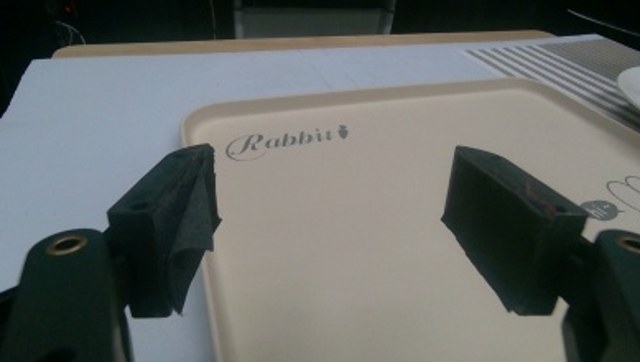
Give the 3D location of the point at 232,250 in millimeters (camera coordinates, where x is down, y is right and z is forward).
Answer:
(39, -49, 198)

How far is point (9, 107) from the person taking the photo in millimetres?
293

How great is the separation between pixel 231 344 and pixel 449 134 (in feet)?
0.800

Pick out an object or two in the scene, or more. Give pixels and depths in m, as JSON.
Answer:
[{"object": "tray", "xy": [359, 255], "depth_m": 0.203}]

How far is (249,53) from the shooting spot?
419 mm

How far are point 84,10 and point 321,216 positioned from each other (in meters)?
1.840

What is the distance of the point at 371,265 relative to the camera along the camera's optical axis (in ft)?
0.653

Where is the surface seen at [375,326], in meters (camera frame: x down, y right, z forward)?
(0.070, 0.027, 0.172)

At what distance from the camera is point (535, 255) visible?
0.074 metres

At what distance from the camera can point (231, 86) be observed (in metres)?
0.351

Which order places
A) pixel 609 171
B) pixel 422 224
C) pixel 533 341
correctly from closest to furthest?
pixel 533 341
pixel 422 224
pixel 609 171

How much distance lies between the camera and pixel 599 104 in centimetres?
39.9

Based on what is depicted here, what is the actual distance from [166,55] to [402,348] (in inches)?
15.02

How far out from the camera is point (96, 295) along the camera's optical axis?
58 mm

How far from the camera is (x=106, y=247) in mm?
70

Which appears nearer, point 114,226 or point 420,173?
point 114,226

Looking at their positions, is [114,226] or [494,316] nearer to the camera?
[114,226]

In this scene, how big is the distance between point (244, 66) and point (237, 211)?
0.224 metres
